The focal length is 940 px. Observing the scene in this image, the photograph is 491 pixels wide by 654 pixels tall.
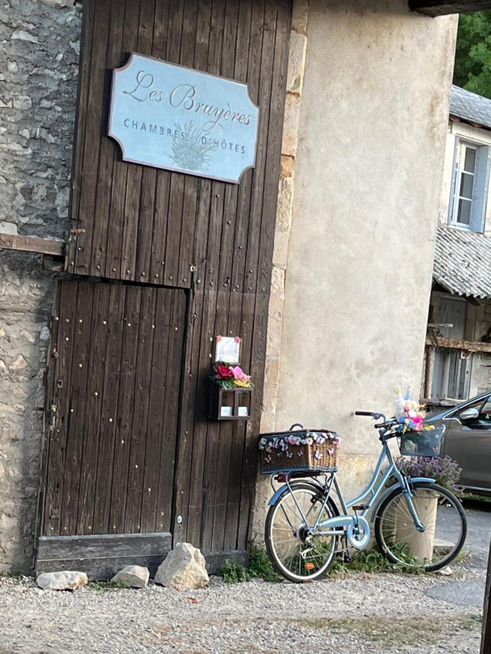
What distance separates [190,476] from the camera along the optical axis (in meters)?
6.64

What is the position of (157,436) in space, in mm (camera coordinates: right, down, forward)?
(-609, 756, 6492)

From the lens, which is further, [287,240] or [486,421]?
[486,421]

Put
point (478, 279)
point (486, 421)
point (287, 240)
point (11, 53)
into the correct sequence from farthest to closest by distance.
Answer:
1. point (478, 279)
2. point (486, 421)
3. point (287, 240)
4. point (11, 53)

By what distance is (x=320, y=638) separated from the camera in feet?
17.3

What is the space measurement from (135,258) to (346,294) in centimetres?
200

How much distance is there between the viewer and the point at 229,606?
232 inches

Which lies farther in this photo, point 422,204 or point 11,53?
point 422,204

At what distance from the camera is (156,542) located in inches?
255

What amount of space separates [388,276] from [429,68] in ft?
5.98

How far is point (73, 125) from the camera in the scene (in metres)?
6.12

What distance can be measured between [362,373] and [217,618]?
8.98ft

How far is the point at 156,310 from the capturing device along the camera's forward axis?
21.3 feet

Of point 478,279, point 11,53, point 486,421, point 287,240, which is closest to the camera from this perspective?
point 11,53

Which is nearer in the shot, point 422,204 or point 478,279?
point 422,204

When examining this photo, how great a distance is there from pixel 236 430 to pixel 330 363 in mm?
1073

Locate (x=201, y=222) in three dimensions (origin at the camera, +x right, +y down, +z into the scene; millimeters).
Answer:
(-313, -740, 6609)

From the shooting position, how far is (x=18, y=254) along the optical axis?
5988 mm

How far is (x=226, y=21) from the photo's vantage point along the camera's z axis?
6.61 metres

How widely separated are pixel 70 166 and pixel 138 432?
72.6 inches

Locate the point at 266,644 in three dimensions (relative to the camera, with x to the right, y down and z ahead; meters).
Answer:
(0.11, 1.73, 5.10)

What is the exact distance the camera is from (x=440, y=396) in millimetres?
16969

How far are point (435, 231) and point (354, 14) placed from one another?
191 cm
